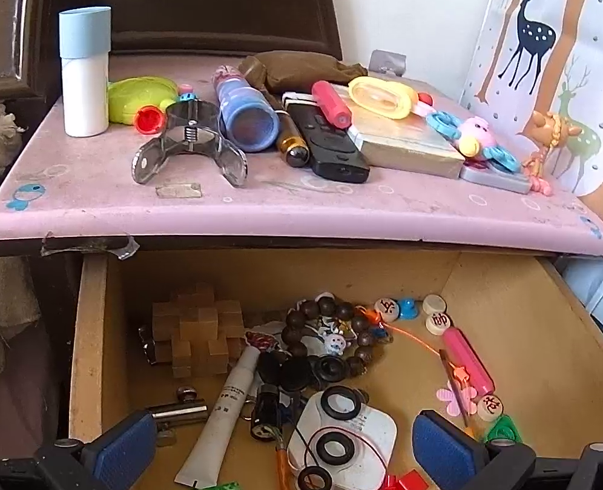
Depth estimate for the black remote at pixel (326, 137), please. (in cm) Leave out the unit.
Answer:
30.9
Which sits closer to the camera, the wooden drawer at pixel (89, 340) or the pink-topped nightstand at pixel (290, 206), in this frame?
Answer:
wooden drawer
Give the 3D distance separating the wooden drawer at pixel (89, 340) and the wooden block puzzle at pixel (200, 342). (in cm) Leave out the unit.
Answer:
14.3
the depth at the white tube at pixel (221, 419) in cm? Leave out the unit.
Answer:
32.9
